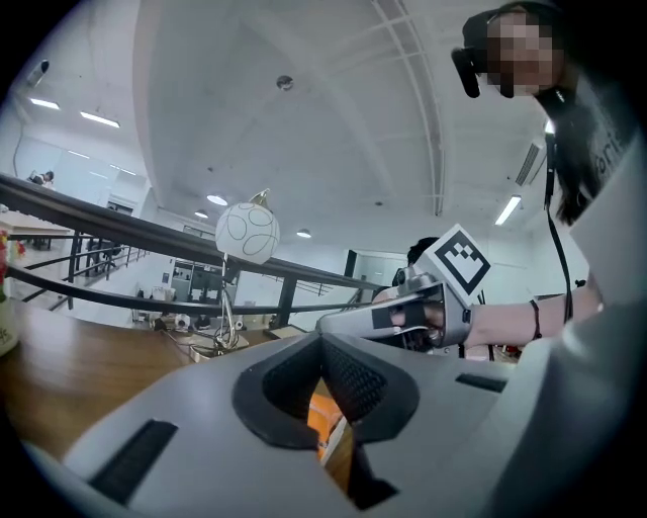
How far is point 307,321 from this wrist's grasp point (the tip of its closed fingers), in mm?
3623

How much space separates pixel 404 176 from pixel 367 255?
299.0 cm

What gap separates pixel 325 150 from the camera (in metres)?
2.62

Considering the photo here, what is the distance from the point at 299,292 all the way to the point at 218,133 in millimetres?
5224

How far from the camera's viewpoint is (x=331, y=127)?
7.007 feet

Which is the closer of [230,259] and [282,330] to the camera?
[230,259]

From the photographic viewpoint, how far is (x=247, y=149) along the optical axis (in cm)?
271.8

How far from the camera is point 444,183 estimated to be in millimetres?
2360

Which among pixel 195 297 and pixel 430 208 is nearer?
pixel 430 208

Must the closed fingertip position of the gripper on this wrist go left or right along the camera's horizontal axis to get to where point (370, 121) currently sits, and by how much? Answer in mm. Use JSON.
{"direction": "right", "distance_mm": 773}

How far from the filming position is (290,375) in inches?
2.80

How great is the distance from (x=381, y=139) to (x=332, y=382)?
3.12 m

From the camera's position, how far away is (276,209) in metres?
5.14

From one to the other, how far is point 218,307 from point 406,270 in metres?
0.57

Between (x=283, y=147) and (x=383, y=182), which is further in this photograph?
(x=383, y=182)

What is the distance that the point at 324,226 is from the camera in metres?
5.37

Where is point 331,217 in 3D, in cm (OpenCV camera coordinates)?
(34.4, -143.8, 507.7)

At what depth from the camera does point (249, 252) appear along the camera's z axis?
261mm

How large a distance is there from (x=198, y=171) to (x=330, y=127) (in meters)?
3.61

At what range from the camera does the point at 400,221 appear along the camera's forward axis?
159.27 inches

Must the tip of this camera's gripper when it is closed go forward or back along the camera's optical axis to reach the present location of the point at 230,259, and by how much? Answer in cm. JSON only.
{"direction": "forward", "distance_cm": 28.7}

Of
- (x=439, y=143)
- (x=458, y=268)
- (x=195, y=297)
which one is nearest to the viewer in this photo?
(x=458, y=268)

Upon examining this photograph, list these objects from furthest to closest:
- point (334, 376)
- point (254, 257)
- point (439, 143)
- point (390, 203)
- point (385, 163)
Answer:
point (390, 203) > point (385, 163) > point (439, 143) > point (254, 257) > point (334, 376)

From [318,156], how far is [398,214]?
9.071ft

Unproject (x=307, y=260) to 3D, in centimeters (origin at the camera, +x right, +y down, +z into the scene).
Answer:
(-50.6, 4.8, 586.0)

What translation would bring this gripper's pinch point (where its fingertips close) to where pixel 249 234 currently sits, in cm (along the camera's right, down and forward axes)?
(-13.3, -9.7, 14.0)

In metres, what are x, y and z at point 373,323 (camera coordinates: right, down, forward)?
(0.046, 0.057, 0.125)
